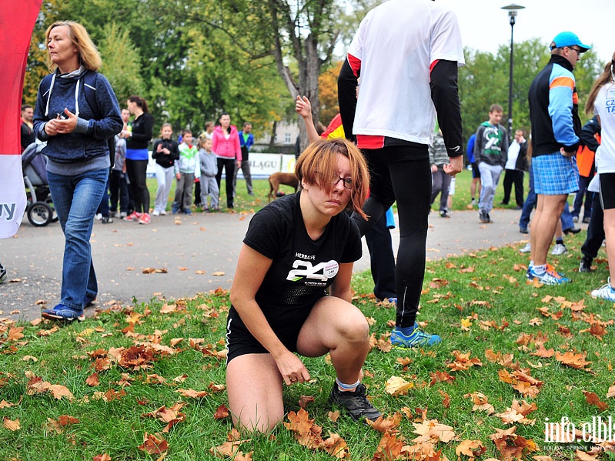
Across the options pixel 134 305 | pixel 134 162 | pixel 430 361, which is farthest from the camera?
pixel 134 162

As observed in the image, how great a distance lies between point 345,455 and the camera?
263cm

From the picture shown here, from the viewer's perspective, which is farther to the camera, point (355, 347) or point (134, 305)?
point (134, 305)

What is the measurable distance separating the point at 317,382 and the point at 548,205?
3.82 m

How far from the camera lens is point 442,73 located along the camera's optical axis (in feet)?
12.4

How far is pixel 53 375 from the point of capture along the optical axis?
140 inches

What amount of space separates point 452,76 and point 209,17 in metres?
21.5

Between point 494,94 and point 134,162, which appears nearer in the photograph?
point 134,162

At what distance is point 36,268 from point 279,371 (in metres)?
4.93

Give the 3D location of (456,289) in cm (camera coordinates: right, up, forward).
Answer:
(145, -58, 581)

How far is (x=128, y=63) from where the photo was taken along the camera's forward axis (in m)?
37.7

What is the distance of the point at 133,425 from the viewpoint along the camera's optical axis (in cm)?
286

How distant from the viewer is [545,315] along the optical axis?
488 cm

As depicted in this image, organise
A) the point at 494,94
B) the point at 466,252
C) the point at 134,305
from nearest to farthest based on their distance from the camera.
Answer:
the point at 134,305, the point at 466,252, the point at 494,94

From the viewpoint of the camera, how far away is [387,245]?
520 centimetres

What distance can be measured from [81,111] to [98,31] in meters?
43.0

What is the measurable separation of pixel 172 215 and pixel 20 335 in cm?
904

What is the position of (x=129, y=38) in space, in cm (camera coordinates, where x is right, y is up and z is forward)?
(-1346, 1458, 4572)

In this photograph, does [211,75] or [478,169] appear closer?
[478,169]

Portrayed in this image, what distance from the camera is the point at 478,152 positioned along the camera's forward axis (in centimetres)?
1325

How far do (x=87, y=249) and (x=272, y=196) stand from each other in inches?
421

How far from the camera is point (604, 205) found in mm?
5563

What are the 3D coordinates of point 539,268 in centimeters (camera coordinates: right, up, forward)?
(243, -40, 623)
